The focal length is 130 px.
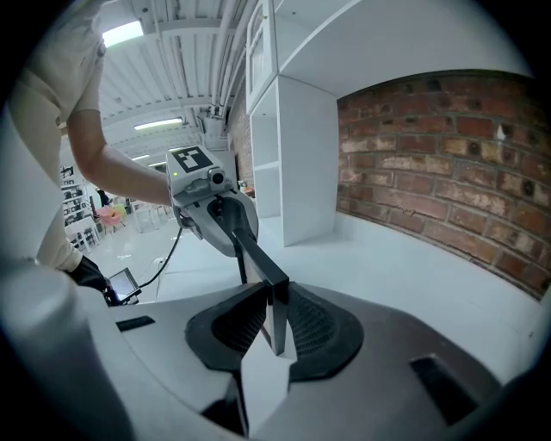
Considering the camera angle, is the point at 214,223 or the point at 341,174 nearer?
the point at 214,223

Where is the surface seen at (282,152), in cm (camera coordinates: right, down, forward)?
(1.5, -17.3, 31.6)

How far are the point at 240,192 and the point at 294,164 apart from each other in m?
0.19

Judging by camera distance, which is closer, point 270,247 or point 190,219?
point 190,219

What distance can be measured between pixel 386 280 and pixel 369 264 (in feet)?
0.21

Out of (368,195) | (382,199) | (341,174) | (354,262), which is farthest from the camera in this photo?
(341,174)

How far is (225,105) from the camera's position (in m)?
2.05

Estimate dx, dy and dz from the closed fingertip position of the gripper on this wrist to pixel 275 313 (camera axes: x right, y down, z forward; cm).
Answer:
(0.5, 3.7, 0.0)

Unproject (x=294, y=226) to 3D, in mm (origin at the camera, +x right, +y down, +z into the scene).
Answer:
(56, 25, 401)

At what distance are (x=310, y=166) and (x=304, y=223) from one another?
0.18m

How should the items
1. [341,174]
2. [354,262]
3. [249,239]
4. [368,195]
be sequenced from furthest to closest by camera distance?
[341,174] → [368,195] → [354,262] → [249,239]

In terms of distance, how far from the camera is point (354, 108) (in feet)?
1.17

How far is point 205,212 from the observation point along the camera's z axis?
0.548ft

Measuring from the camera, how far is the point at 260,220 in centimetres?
62.4

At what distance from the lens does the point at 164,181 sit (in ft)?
0.69

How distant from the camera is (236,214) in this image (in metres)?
0.21

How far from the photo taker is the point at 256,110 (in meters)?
0.43

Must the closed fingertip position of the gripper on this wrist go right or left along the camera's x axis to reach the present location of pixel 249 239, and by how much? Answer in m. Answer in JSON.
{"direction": "left", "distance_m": 0.024}

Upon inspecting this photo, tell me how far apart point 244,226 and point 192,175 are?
0.359 feet

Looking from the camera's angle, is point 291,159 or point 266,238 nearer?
point 291,159

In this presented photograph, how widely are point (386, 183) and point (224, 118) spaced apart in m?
3.84

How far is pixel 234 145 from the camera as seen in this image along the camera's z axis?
2530mm

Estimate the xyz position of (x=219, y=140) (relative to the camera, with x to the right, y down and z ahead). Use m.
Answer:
(-1.482, -2.010, 2.876)

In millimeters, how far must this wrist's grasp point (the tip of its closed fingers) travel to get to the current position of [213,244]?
90

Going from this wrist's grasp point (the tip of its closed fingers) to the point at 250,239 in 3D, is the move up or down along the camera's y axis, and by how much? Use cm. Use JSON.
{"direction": "up", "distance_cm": 3.0}

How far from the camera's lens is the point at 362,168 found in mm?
412

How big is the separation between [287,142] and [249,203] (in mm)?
215
